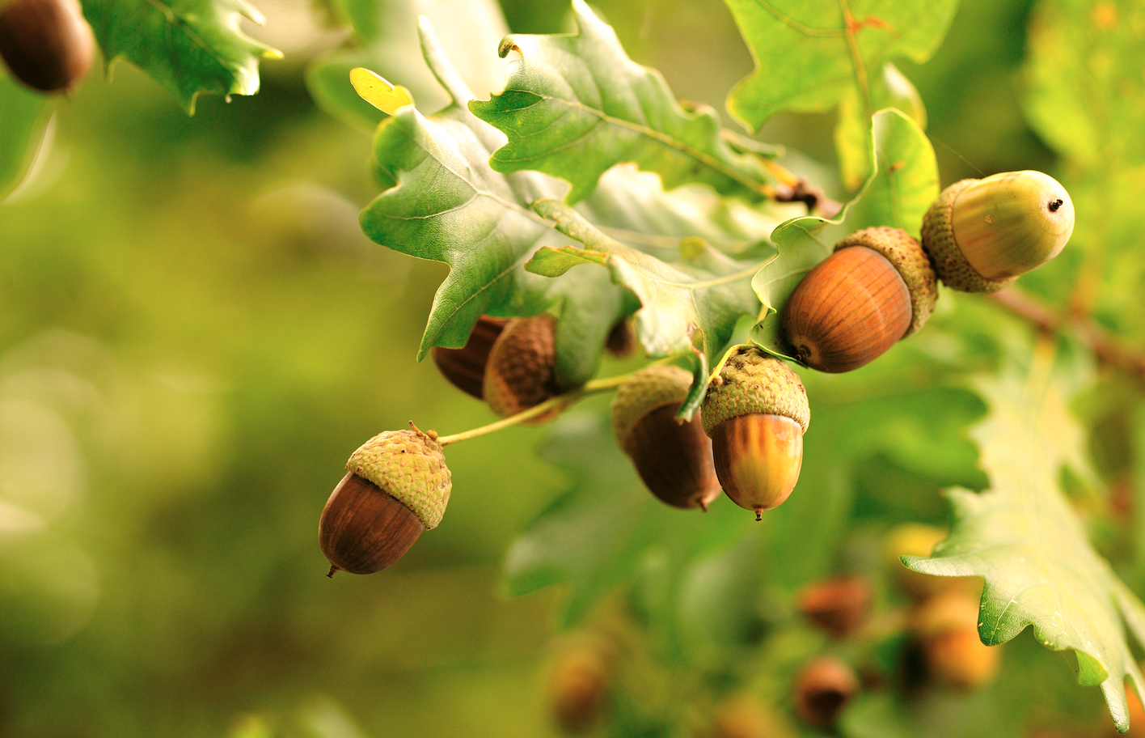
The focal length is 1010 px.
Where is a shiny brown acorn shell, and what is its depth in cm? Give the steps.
Position in the image: (847, 311)
Edges: (795, 354), (897, 269)
Span in pixels = sqrt((897 - 795)**2 + (354 - 269)**2) = 133 px
Actual span ~ 2.3 cm
Depth = focal length * actual span / span in pixels = 1010 * 2.3 / 133 = 17.5 cm
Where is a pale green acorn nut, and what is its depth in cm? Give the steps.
Position in the image: (996, 229)
Edges: (930, 255), (1071, 201)
Span in pixels = sqrt((1071 - 930)**2 + (255 - 201)**2) = 151 px
Actual span ~ 2.6 cm
Depth = focal length * actual span / span in pixels = 1010 * 2.6 / 151 = 17.4 cm
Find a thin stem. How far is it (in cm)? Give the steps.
Position in the image: (538, 408)
Edges: (442, 445), (630, 376)
Span in pixels = sqrt((630 - 442)**2 + (445 - 376)**2) = 200 px
Actual span ~ 3.9 cm
Depth = focal length * actual span / span in pixels = 1010 * 3.9 / 200 = 19.7 cm
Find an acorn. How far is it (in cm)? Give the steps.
Position in the image: (756, 429)
Edges: (754, 349), (760, 518)
Span in pixels = sqrt((760 - 754)**2 + (518 - 349)**2) = 169 px
Actual span ~ 2.7 cm
Depth = focal length * actual span / span in pixels = 1010 * 2.7 / 169 = 16.1 cm
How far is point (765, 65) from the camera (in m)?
0.224
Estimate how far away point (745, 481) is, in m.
0.162
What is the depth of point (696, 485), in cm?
19.1
